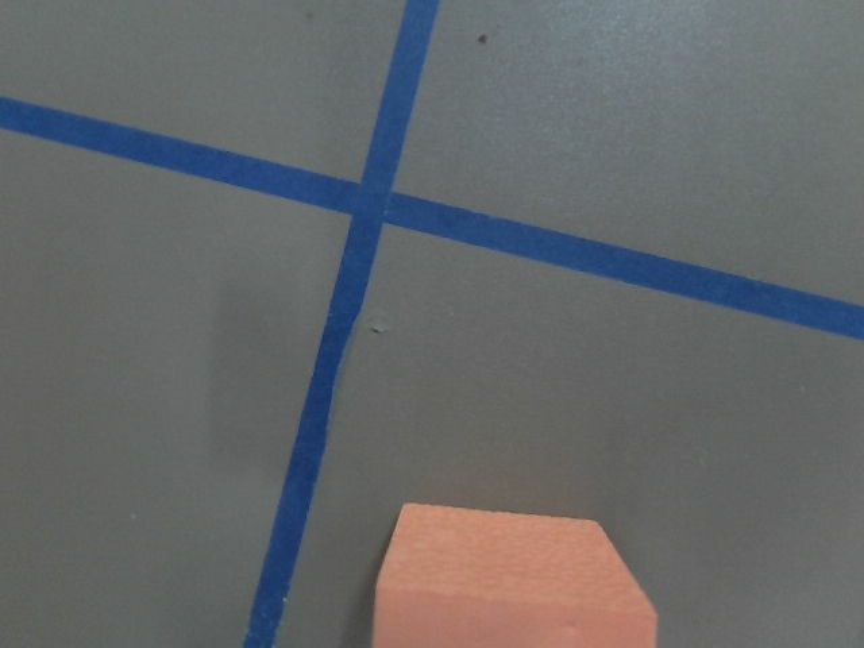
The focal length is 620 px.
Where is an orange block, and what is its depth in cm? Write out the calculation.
Position in the image: (469, 579)
Opposite edges: (380, 575), (631, 575)
Span in pixels = 631 - 380 = 251 px
True span ≈ 6.1 cm
Distance from the camera = focal length * true span / span in pixels = 620 * 6.1 / 251 = 15.1 cm
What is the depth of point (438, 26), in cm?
19.1
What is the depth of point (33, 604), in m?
0.202
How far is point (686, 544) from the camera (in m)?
0.193
